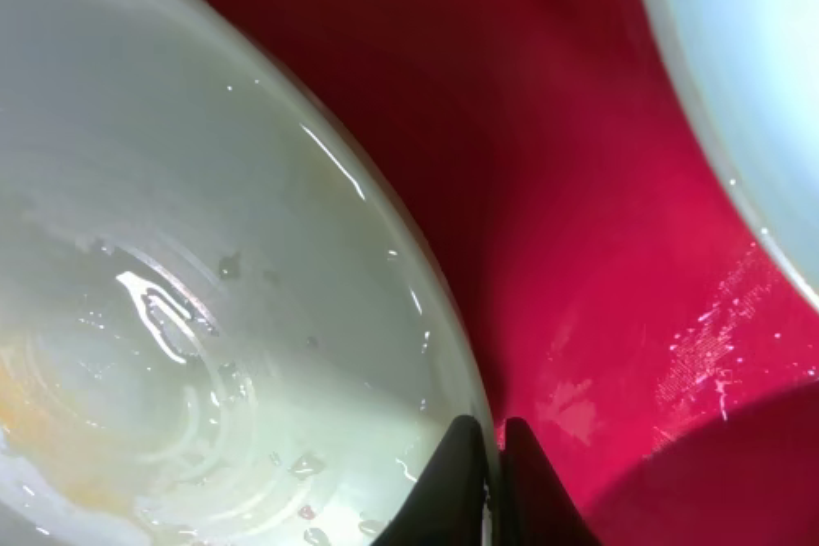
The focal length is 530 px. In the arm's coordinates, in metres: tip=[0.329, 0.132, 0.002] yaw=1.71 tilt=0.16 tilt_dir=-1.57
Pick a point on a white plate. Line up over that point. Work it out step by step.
White plate: at (226, 380)
Going straight down, the gripper lands at: (496, 406)
Gap right in the picture: about -0.055 m
Gap up in the picture: about 0.003 m
Picture right, in the arm's axes = (cos(yaw), sin(yaw)) = (cos(1.71), sin(1.71)) = (-0.139, 0.990)
Picture up, in the arm's axes = (-sin(yaw), cos(yaw)) = (-0.990, -0.139)
Move = gap right * picture right + gap up * picture up = -0.055 * (-0.139, 0.990) + 0.003 * (-0.990, -0.139) = (0.005, -0.055) m
Goal = tip + move = (0.329, 0.132) + (0.005, -0.055) = (0.334, 0.077) m
Length of the move = sqrt(0.005^2 + (-0.055)^2) = 0.055 m
Lined up to begin with (within 0.02 m)? 0.055 >= 0.02, so no
